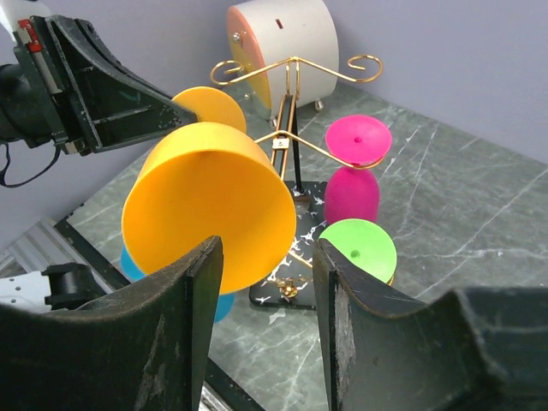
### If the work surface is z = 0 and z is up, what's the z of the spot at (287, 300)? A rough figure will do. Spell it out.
Two centimetres

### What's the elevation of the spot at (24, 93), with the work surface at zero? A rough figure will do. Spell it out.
Forty-four centimetres

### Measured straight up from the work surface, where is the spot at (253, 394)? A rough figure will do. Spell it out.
Zero centimetres

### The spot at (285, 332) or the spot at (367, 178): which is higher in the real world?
The spot at (367, 178)

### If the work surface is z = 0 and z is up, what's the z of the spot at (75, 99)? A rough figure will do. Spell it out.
Forty-four centimetres

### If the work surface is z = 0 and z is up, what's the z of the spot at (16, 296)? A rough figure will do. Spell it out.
Eighteen centimetres

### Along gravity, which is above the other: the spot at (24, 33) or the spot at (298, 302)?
The spot at (24, 33)

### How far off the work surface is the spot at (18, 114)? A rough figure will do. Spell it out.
Forty-three centimetres

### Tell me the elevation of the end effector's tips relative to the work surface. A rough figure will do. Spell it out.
Forty-six centimetres

